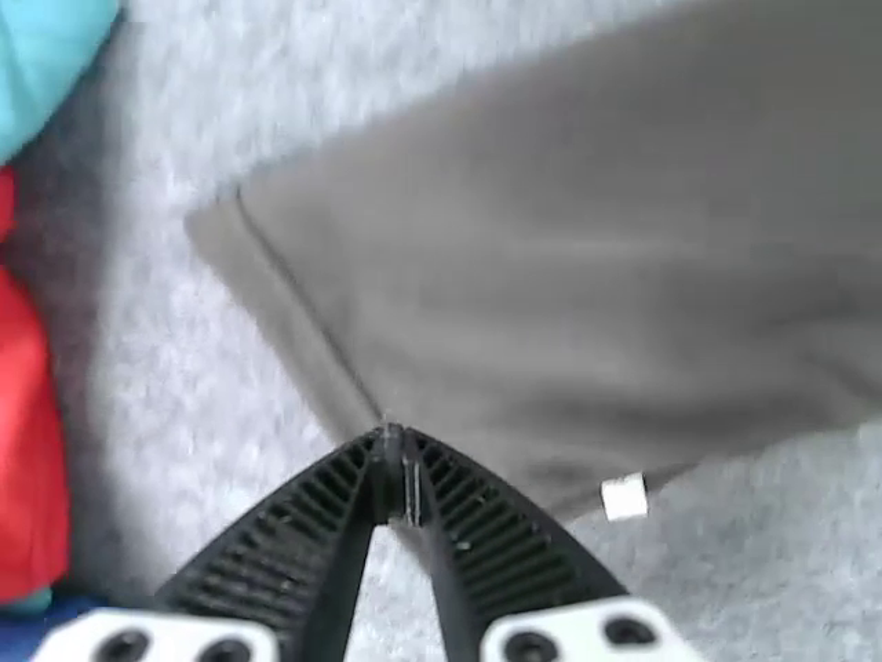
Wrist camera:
Who is nearer to the camera, the dark shirt at 579,250 or the small white tag at 623,498?
1: the small white tag 2: the dark shirt
2: the dark shirt
How wide is the small white tag at 623,498, for grasping purposes in inches?
0.6 in.
